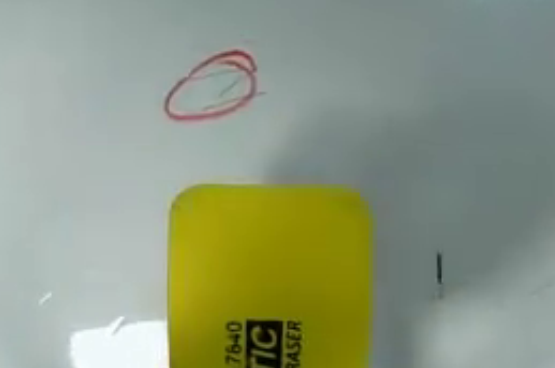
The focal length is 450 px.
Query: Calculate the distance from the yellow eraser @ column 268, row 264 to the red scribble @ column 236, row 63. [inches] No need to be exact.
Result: 4
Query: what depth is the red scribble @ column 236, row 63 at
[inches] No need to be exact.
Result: 7
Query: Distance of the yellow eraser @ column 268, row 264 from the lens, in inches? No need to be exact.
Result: 4
